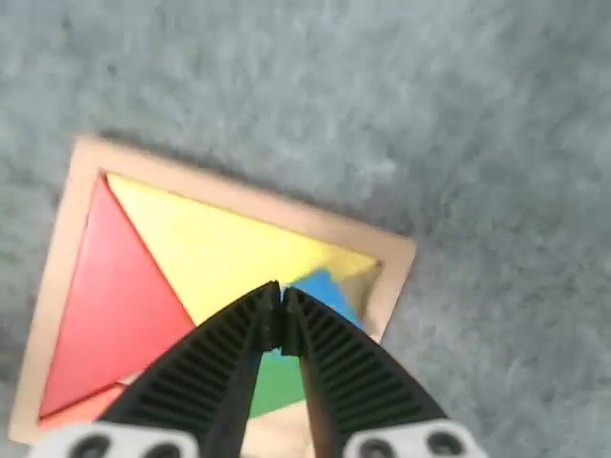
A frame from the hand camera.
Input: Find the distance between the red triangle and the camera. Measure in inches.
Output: 6.1
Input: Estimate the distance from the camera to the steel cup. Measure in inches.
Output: not visible
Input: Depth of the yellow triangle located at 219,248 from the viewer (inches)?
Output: 6.1
